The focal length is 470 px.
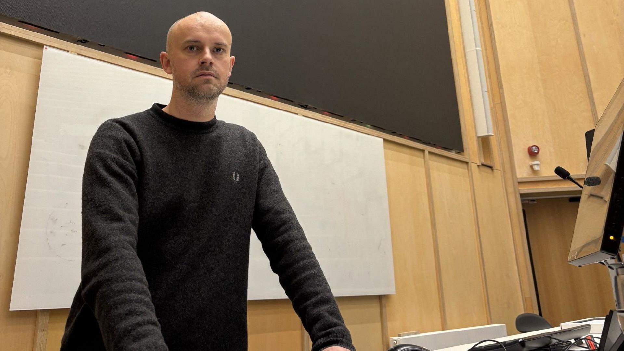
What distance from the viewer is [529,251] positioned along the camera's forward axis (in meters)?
4.99

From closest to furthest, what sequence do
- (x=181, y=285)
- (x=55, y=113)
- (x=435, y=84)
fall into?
1. (x=181, y=285)
2. (x=55, y=113)
3. (x=435, y=84)

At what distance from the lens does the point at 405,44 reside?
4.11 meters

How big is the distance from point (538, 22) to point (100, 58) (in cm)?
474

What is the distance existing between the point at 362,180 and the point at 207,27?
2356mm

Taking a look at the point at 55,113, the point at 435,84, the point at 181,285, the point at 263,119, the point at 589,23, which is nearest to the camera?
the point at 181,285

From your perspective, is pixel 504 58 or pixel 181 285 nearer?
pixel 181 285

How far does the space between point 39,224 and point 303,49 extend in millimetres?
1978

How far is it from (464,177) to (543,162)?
1099 millimetres

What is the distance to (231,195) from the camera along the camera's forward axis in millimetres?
1101

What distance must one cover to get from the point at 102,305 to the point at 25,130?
166 centimetres

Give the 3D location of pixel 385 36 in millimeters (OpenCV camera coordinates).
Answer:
(619, -1165, 3951)

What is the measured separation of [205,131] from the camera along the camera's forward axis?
46.3 inches

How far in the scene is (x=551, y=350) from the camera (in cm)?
135

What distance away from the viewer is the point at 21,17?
6.90ft

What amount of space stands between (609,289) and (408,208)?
2.63 m

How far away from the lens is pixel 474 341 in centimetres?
372

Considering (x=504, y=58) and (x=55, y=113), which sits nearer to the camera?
(x=55, y=113)

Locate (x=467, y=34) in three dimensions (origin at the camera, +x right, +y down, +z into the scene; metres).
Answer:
(1.62, -1.47, 4.92)

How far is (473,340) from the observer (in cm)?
371

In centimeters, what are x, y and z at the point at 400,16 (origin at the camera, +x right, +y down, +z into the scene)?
(78, -140, 416)

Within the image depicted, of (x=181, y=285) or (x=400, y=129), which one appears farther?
(x=400, y=129)

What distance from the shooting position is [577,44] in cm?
510
